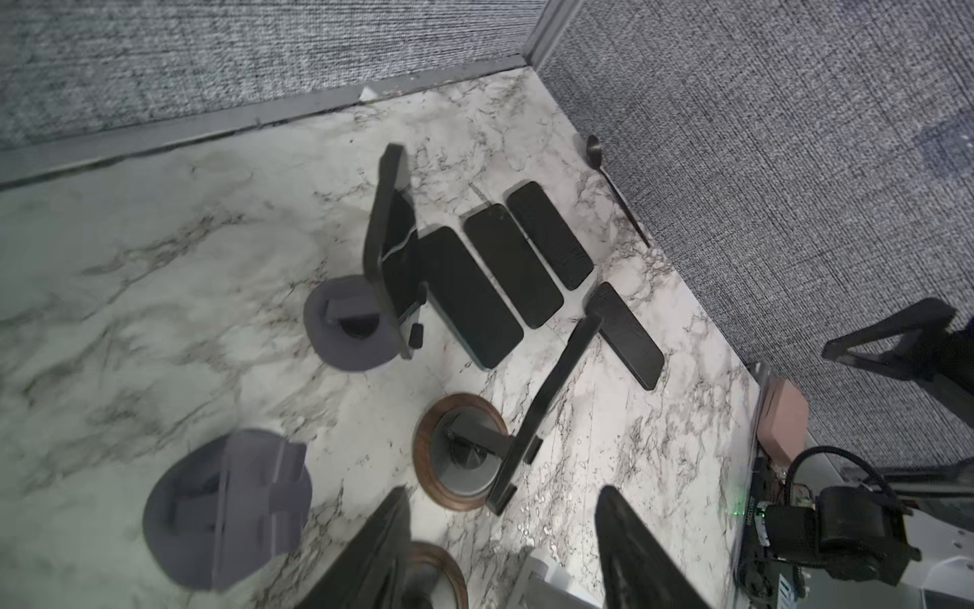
- do i go right to grab the grey round stand at column 343, row 326?
(A) No
(B) Yes
- (A)
- Where along the depth axis is the grey round stand at column 343, row 326, counting from the camera?
(A) 23.3 in
(B) 11.4 in
(C) 97.6 in
(D) 47.7 in
- (B)
